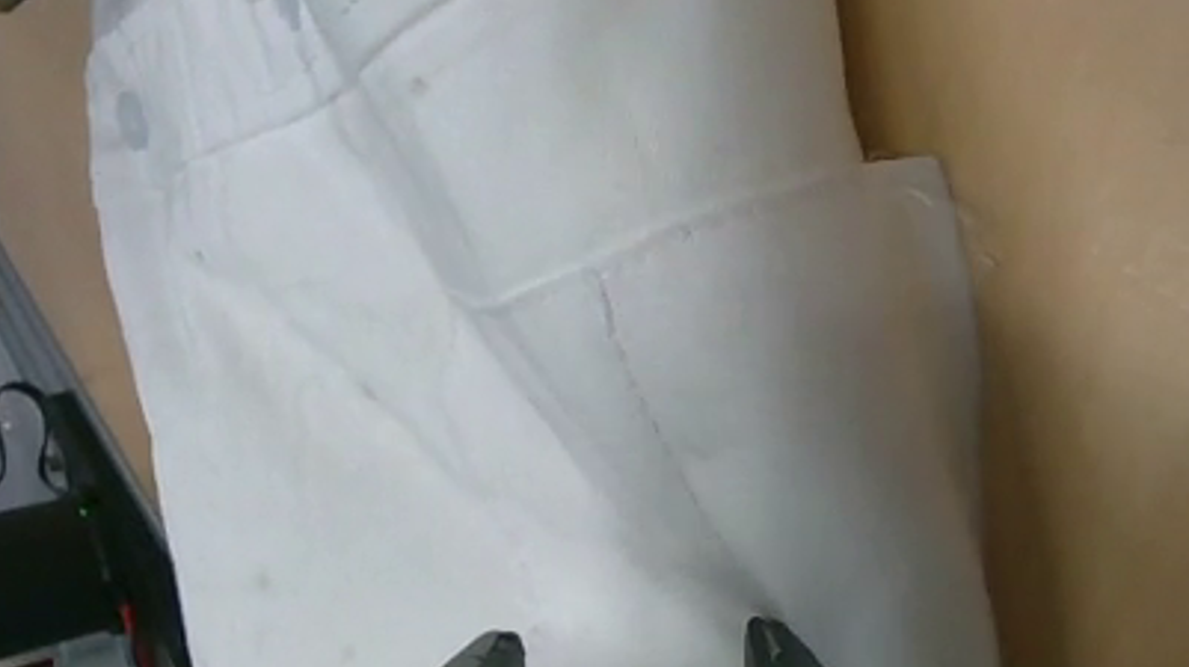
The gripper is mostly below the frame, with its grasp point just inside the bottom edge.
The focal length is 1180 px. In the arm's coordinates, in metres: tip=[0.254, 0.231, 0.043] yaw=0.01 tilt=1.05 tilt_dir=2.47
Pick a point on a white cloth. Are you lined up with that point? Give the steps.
White cloth: at (541, 327)
Going straight down, the gripper lands at: (675, 639)
Gap right in the image: about -0.006 m
Gap up in the image: about 0.041 m
Image right, in the arm's axes = (cos(yaw), sin(yaw)) = (cos(0.01), sin(0.01)) = (1.000, 0.010)
Image up, in the arm's axes = (-sin(yaw), cos(yaw)) = (-0.010, 1.000)
Move = gap right * image right + gap up * image up = -0.006 * (1.000, 0.010) + 0.041 * (-0.010, 1.000) = (-0.006, 0.041) m
Target = tip + move = (0.254, 0.231) + (-0.006, 0.041) = (0.248, 0.272) m
Length of the move = sqrt((-0.006)^2 + 0.041^2) = 0.041 m
Lined up (within 0.02 m)? 0.041 >= 0.02, so no
